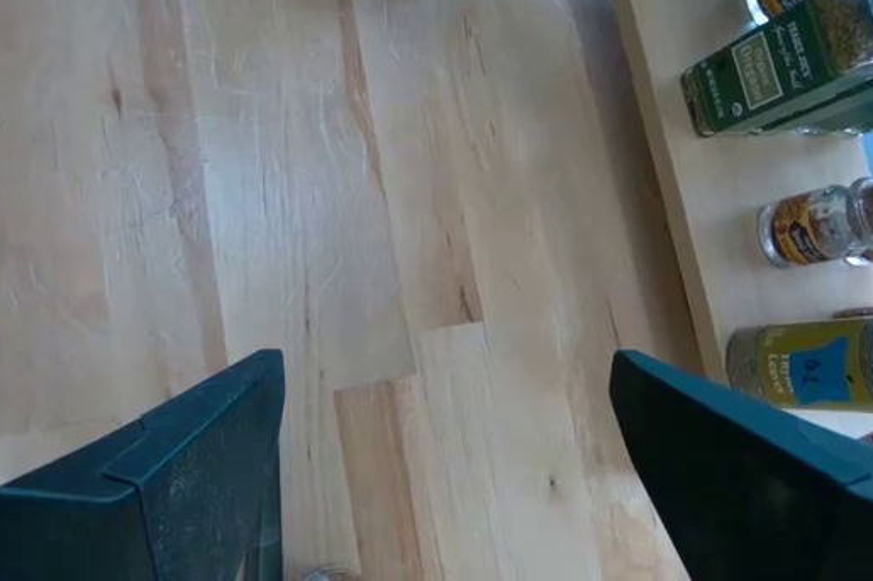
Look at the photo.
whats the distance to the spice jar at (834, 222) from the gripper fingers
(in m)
approximately 0.290 metres
